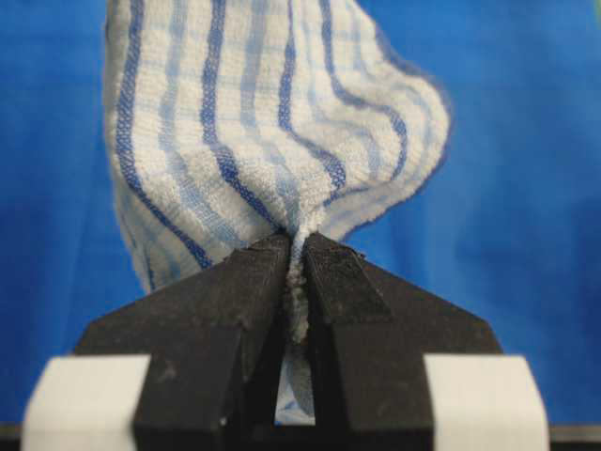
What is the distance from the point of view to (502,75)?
61.7 centimetres

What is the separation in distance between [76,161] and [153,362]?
0.532 m

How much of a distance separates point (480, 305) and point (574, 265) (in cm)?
9.6

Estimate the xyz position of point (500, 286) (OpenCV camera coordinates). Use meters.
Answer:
(0.188, 0.059, 0.533)

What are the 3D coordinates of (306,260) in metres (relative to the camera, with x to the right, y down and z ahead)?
(0.004, 0.009, 0.134)

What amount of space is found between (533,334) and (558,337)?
0.021m

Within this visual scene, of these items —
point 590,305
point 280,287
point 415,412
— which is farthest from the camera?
point 590,305

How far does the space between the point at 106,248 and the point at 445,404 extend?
0.499 metres

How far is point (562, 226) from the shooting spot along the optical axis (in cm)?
55.3

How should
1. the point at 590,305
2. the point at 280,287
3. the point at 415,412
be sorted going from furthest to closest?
1. the point at 590,305
2. the point at 280,287
3. the point at 415,412

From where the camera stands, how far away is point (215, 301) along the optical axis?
101 millimetres

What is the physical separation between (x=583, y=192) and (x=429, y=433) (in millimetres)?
561

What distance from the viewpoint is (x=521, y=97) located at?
0.607 meters

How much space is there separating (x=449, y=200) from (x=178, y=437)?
52.3 cm

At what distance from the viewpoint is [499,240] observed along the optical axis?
0.550m

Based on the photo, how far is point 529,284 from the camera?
1.748 feet

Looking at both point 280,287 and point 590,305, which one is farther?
point 590,305

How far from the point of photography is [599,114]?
0.597 metres

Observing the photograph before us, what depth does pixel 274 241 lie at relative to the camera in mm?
148

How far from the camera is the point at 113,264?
53.1 cm

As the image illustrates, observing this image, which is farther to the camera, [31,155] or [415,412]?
[31,155]

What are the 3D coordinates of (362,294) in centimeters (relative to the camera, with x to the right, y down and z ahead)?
(1.3, 1.3, 10.6)
